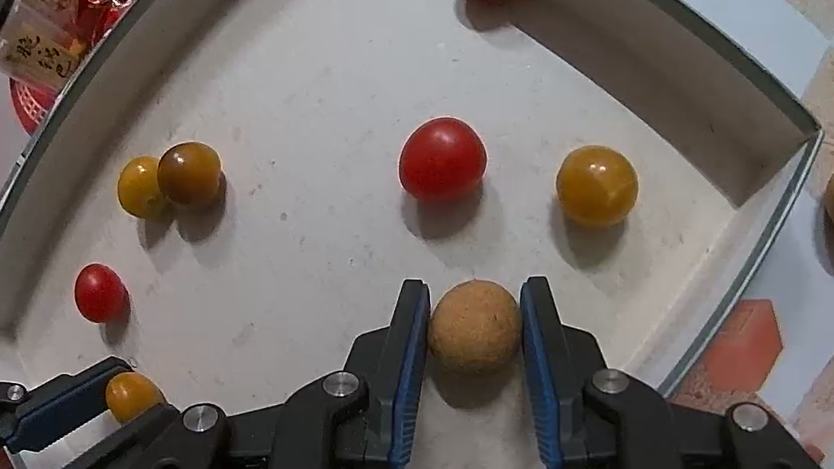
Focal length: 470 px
toward the shallow white tray seen at 307,30, the camera-relative depth direction for the tan round fruit seen at 476,322: farther
In the camera's frame, moving the red tomato seen at 443,161 to where the shallow white tray seen at 307,30 is takes 53mm left, 50mm up and 39mm forward.
For the shallow white tray seen at 307,30 to get to the tan round fruit seen at 476,322, it must be dragged across the image to the right.
the on-screen vertical direction for getting the shallow white tray seen at 307,30 to the tan round fruit seen at 476,322 is down
